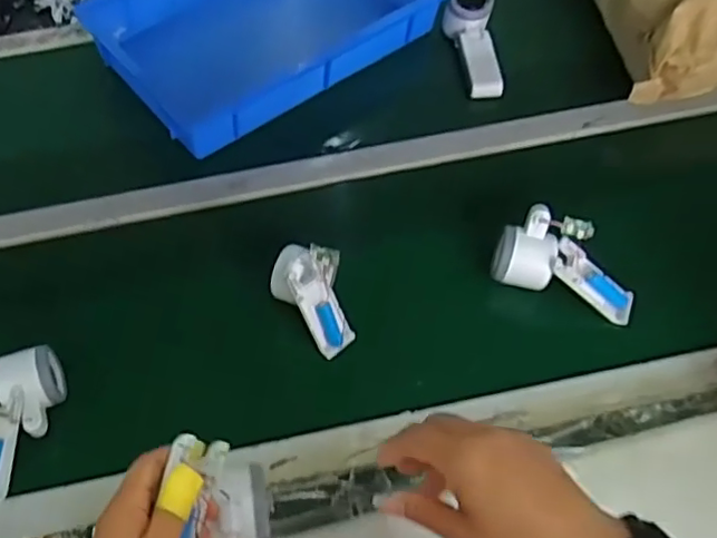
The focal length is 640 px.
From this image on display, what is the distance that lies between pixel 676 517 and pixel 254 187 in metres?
0.534

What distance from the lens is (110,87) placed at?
845 mm

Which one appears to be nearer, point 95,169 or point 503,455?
point 503,455

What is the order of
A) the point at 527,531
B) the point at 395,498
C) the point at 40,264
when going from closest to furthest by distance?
the point at 527,531 < the point at 395,498 < the point at 40,264

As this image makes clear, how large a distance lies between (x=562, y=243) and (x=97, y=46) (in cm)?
64.9

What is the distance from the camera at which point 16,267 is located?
72.0 cm

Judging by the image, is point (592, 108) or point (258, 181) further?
point (592, 108)

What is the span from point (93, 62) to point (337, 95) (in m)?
0.344

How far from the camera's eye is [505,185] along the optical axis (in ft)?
2.553

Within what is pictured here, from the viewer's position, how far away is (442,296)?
77.3cm

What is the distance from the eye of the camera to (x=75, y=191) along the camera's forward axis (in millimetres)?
758

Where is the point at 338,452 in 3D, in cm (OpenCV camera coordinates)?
(-1.9, 16.9, 58.2)

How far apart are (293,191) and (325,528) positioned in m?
0.388

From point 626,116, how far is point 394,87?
11.08 inches

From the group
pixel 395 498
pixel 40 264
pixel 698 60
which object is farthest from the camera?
pixel 698 60

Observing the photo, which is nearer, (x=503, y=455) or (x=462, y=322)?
(x=503, y=455)

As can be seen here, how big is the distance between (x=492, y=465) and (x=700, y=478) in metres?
0.349

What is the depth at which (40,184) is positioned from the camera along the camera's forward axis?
2.443 feet

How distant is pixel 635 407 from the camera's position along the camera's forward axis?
0.643m

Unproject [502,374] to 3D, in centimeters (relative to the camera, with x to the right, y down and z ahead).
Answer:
(15.5, 11.9, 73.3)

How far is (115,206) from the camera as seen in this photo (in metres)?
0.746

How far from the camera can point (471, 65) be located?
88.4cm

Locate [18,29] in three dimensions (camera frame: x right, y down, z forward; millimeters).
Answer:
(-494, -348, 900)
